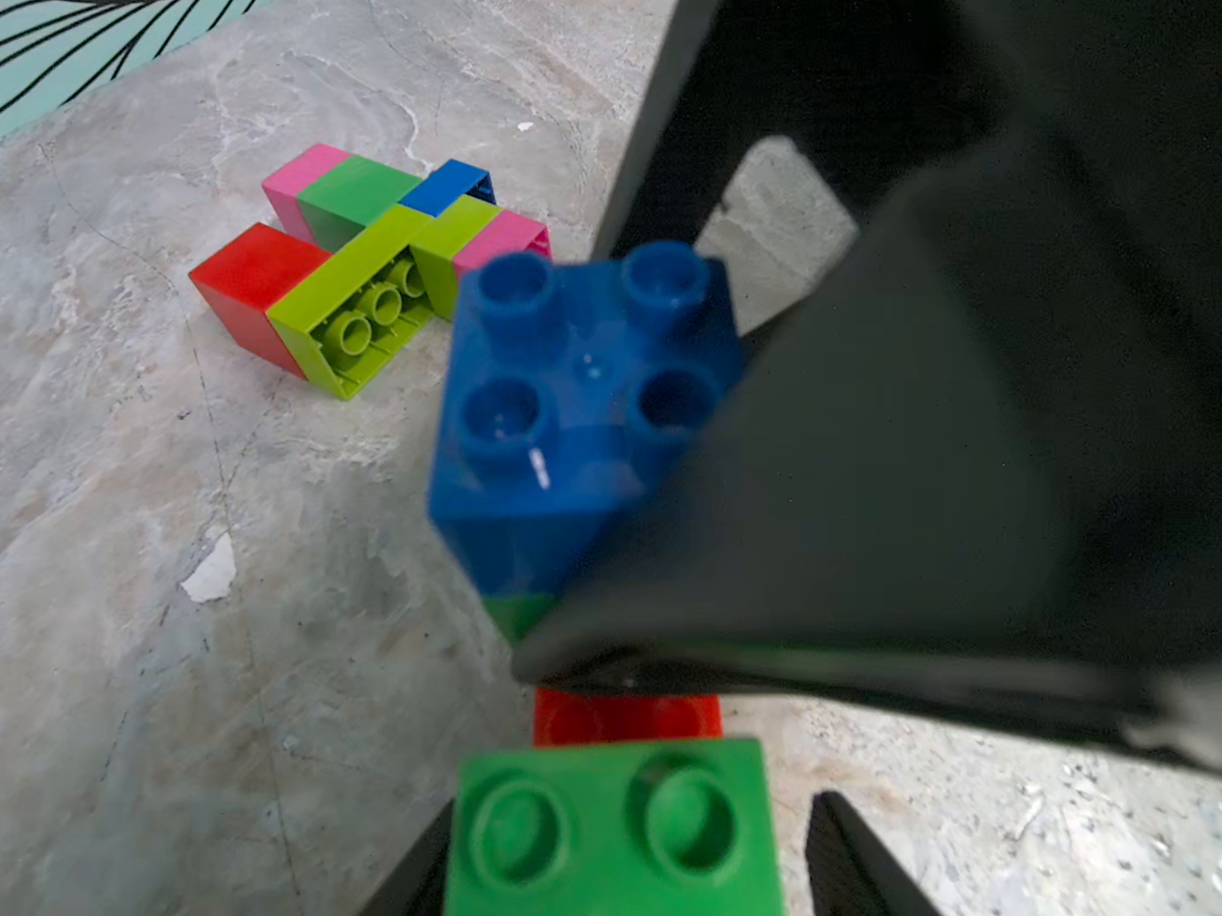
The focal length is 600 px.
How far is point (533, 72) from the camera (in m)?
0.345
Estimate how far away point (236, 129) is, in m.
0.323
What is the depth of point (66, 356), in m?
0.234
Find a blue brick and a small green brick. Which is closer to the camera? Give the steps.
Blue brick: pixel (595, 356), depth ≈ 6.2 cm
Small green brick: pixel (471, 212), depth ≈ 22.2 cm
Compare the depths: 6.2 < 22.2
Closer to the camera: blue brick
